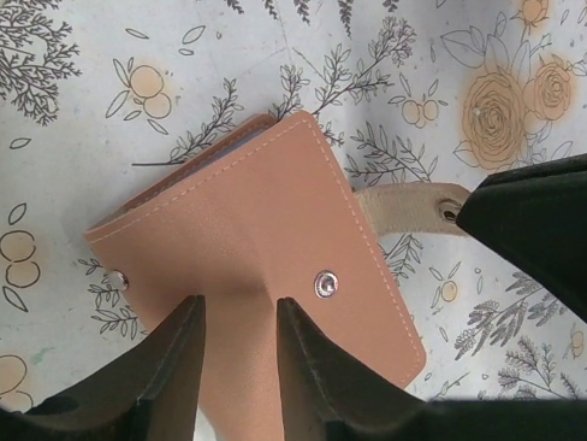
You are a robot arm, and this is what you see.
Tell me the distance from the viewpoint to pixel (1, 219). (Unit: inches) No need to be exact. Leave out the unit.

5

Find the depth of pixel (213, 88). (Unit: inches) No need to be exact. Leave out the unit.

7

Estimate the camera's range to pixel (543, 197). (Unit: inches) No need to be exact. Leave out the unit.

5

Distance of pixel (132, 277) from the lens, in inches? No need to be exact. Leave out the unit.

6

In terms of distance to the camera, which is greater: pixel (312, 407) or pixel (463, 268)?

pixel (463, 268)

